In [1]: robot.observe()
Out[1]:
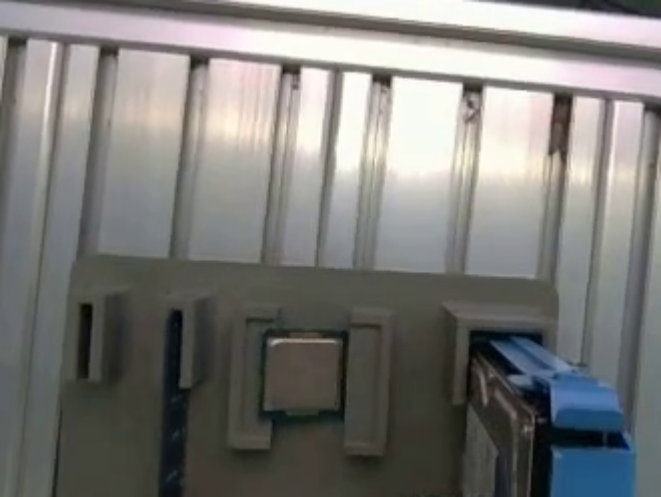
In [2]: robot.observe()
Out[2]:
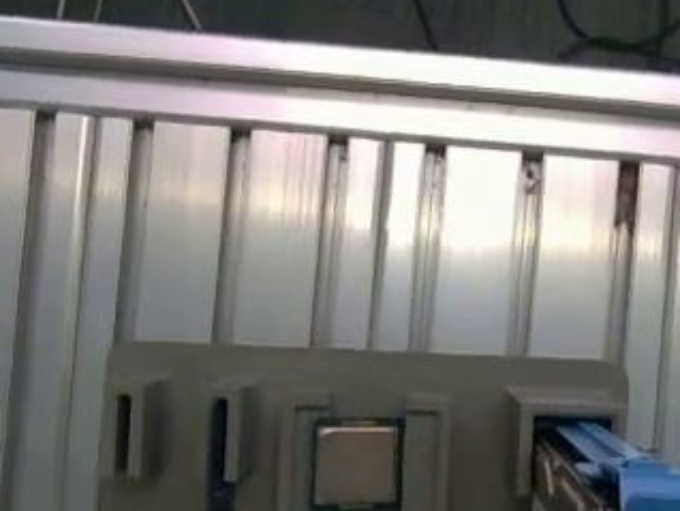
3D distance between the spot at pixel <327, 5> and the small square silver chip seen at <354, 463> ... 100.5 cm.
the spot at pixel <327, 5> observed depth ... 123.1 cm.
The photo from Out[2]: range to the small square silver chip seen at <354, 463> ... 32.3 cm.
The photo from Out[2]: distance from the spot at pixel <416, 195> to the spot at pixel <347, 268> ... 4.1 cm.
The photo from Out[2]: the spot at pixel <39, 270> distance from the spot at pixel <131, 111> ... 7.5 cm.
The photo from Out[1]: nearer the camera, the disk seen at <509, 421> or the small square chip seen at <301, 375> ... The disk.
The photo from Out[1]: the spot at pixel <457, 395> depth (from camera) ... 30.4 cm.
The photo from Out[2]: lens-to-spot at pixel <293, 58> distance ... 35.6 cm.
